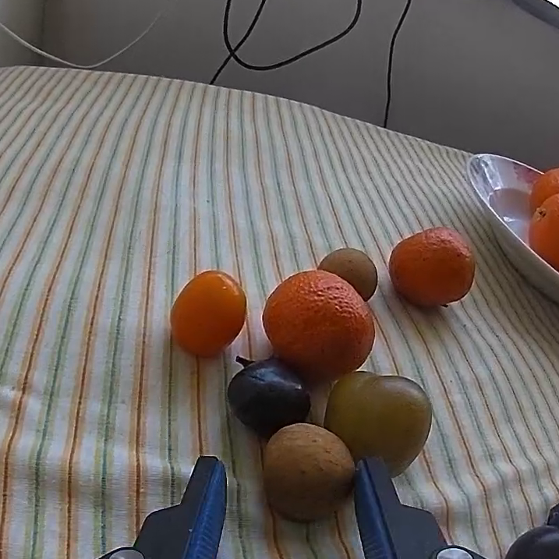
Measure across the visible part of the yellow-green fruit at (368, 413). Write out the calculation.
Real size ≈ 3.2 cm
Opposite edges: (329, 397), (426, 438)
Size in pixels = √((426 - 329)² + (438 - 397)²) = 105 px
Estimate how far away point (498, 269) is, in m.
0.260
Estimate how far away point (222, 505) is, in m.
0.109
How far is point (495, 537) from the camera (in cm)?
13.7
